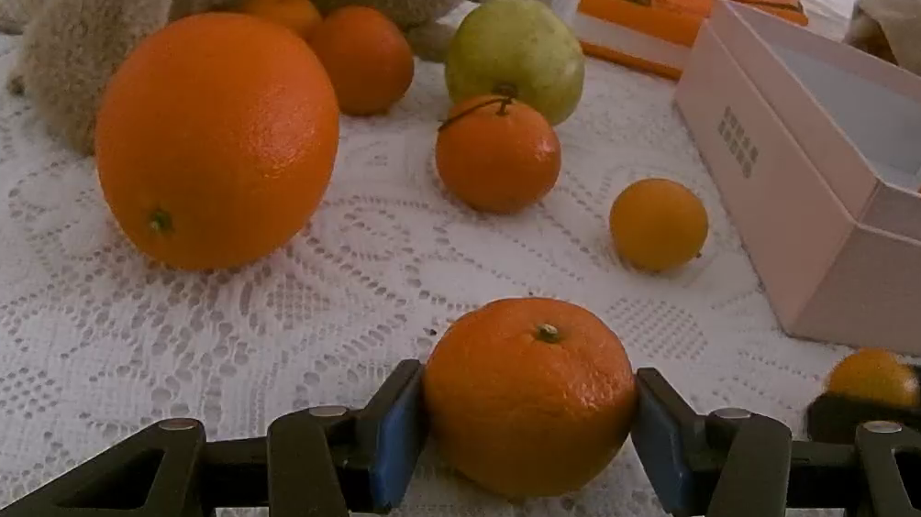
Operator: Reading across the image the way English is read, which one comes later, the green fruit at (516, 53) or the small orange at (658, 222)?
[a] the green fruit
[b] the small orange
Robot: b
Operator: If the photo were rotated 180 degrees, would the small orange at (658, 222) be to the left or right of the green fruit at (516, 53)?
[a] left
[b] right
Robot: a
Operator: In 'the mandarin at (529, 393) is ___ the camera than the small orange at (658, 222)', which phrase, closer to or farther from, would make the sentence wrong?
[a] closer to
[b] farther from
Robot: b
